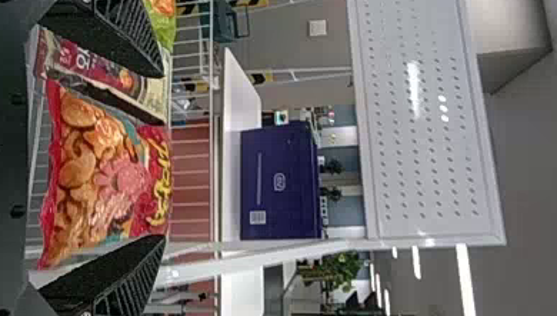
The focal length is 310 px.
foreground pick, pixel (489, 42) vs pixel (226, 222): pixel (226, 222)
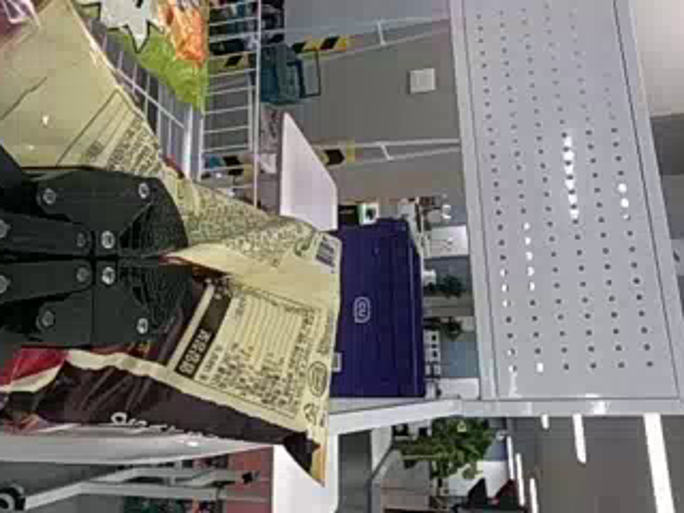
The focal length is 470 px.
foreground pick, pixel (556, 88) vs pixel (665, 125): pixel (556, 88)
